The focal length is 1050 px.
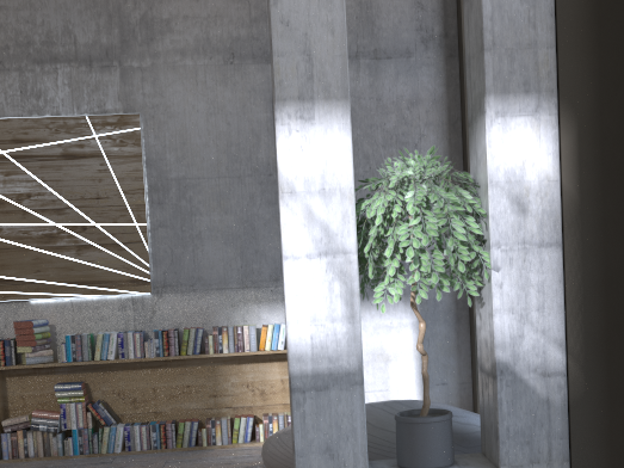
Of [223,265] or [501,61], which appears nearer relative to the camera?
[501,61]

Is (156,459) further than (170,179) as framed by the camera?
No

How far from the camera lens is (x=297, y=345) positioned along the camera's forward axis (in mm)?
5697

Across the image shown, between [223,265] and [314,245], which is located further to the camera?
[223,265]

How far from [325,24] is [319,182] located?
835 mm

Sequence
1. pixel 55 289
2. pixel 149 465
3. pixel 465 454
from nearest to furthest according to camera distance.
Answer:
pixel 465 454 → pixel 149 465 → pixel 55 289

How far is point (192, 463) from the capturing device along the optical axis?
26.9ft

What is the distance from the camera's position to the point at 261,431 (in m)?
8.82

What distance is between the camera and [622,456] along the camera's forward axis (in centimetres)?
576

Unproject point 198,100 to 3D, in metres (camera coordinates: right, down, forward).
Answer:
(-0.95, -1.11, 9.09)

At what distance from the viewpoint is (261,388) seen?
9.07 meters

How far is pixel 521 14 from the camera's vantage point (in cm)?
577

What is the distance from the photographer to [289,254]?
5701mm

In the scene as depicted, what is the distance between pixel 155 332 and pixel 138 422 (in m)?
0.86

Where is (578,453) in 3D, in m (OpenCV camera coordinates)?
(1.50, 1.23, 5.75)

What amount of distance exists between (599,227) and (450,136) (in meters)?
3.53

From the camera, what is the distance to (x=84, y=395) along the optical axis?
8.79 m

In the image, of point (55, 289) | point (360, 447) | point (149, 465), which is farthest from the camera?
point (55, 289)

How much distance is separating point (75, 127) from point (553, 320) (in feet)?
15.9

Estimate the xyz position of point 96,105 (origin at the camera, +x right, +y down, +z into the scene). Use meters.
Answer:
(-1.80, -1.06, 9.04)

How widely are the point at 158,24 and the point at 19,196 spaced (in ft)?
6.06

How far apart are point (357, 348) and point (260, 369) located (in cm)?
347

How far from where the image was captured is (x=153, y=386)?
9.02 metres
